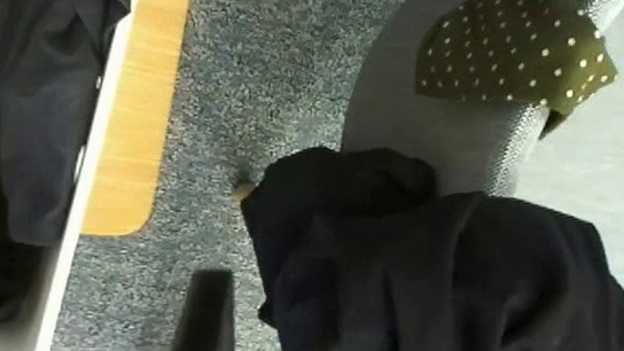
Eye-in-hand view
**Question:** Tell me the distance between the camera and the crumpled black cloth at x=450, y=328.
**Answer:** 451 mm

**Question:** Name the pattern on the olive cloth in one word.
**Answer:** Dotted

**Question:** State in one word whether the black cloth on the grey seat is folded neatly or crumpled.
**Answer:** Crumpled

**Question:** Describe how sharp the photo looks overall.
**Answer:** The photo is somewhat soft and grainy, with little fine detail in the dark areas.

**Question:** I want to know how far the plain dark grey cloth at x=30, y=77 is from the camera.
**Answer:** 416 mm

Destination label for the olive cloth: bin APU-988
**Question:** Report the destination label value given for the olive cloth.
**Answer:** The destination label value is APU-988.

